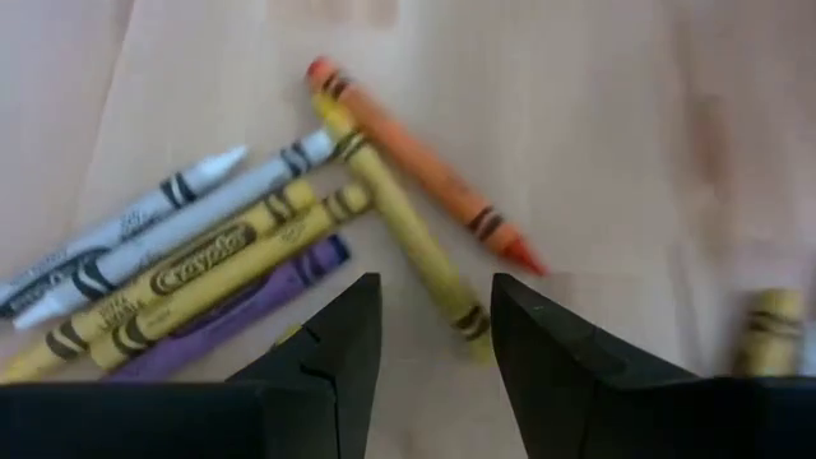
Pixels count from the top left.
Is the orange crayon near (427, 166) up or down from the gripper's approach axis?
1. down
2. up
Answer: 2. up
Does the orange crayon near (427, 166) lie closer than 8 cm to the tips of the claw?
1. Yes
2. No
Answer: 1. Yes
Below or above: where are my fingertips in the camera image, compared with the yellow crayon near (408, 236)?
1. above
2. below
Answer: 2. below
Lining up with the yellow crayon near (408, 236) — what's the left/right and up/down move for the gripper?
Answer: left: 1.0 cm and up: 1.3 cm
